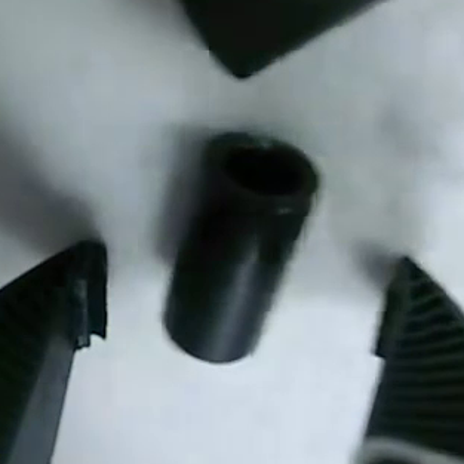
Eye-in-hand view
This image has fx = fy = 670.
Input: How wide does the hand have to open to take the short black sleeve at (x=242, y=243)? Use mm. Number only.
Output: 16
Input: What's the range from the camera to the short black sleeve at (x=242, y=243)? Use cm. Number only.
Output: 9.4
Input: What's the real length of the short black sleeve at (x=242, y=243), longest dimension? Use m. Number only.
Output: 0.037
